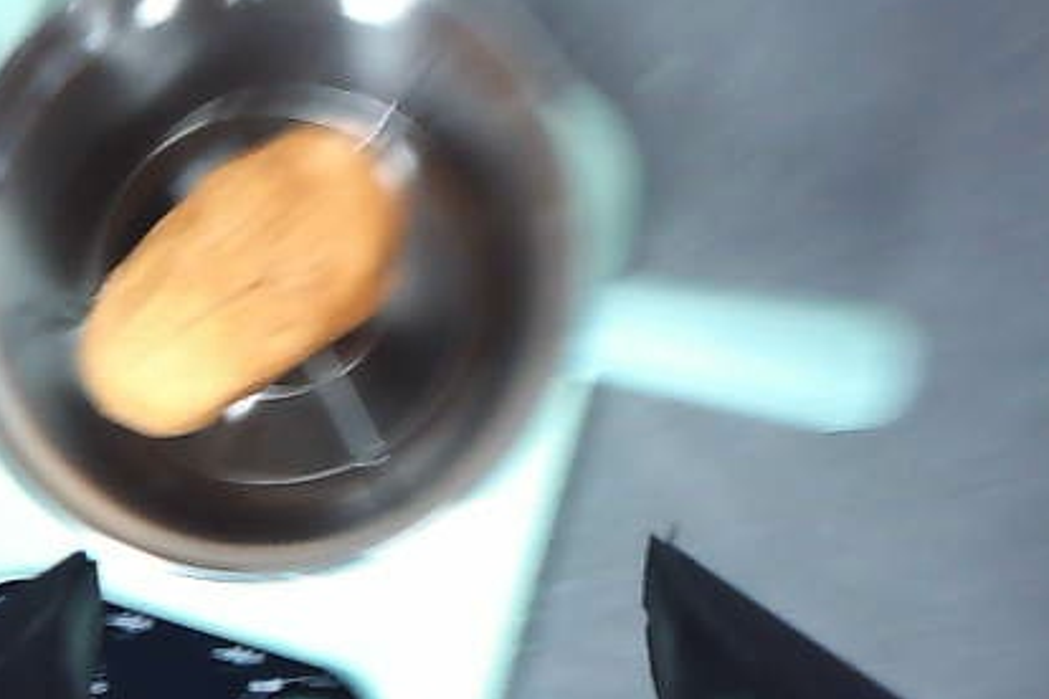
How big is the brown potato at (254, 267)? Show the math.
Actual size ≈ 8.7 cm
Opposite edges: (82, 381), (384, 182)
Apparent size = √((384 − 82)² + (381 − 182)²) = 362 px
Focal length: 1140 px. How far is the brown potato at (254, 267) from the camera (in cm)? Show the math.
Distance from the camera = focal length × actual size ÷ apparent size = 1140 × 8.7 ÷ 362 = 27.4 cm
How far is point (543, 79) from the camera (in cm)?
26.2
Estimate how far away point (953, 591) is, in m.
0.390
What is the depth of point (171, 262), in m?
0.267
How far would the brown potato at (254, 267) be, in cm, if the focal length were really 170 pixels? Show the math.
Distance from the camera = focal length × actual size ÷ apparent size = 170 × 8.7 ÷ 362 = 4.1 cm
